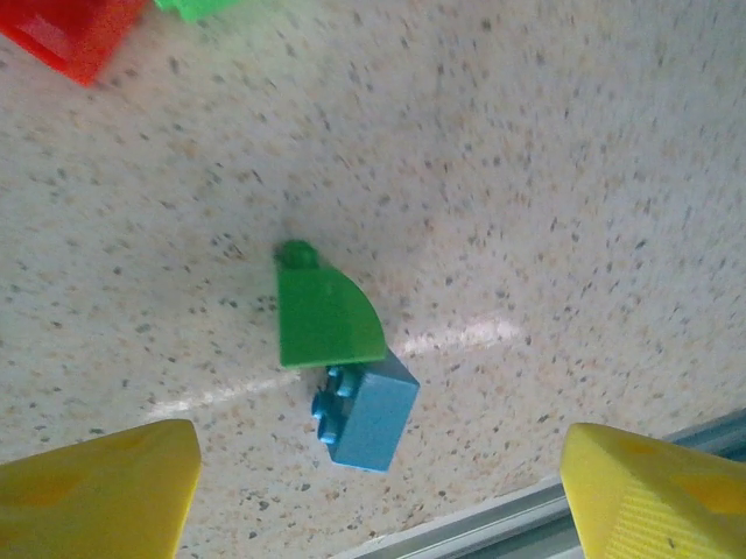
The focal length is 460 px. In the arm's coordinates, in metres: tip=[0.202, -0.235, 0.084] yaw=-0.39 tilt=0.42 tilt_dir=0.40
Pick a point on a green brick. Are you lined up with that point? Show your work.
Green brick: pixel (326, 305)
Going straight down, the gripper lands at: (338, 373)
Offset right in the picture ≈ -0.003 m
Offset up in the picture ≈ 0.020 m
Picture right, in the arm's axes = (cos(yaw), sin(yaw)) = (cos(-0.39), sin(-0.39)) = (0.925, -0.380)
Picture up, in the arm's axes = (-sin(yaw), cos(yaw)) = (0.380, 0.925)
Move = offset right · picture right + offset up · picture up = -0.003 · (0.925, -0.380) + 0.020 · (0.380, 0.925) = (0.005, 0.020) m
Goal = tip + move = (0.202, -0.235) + (0.005, 0.020) = (0.207, -0.215) m
Length of the move = √(0.005² + 0.020²) = 0.021 m
Lined up (within 0.02 m)? 0.021 ≥ 0.02, so no
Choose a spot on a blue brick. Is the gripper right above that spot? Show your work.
Blue brick: pixel (370, 411)
Going straight down, the gripper lands at: (338, 373)
Offset right in the picture ≈ 0.010 m
Offset up in the picture ≈ -0.014 m
Picture right, in the arm's axes = (cos(yaw), sin(yaw)) = (cos(-0.39), sin(-0.39)) = (0.925, -0.380)
Picture up, in the arm's axes = (-sin(yaw), cos(yaw)) = (0.380, 0.925)
Move = offset right · picture right + offset up · picture up = 0.010 · (0.925, -0.380) + (-0.014) · (0.380, 0.925) = (0.004, -0.017) m
Goal = tip + move = (0.202, -0.235) + (0.004, -0.017) = (0.206, -0.252) m
Length of the move = √(0.004² + (-0.017)²) = 0.017 m
Lined up (within 0.02 m)? 0.017 < 0.02, so yes
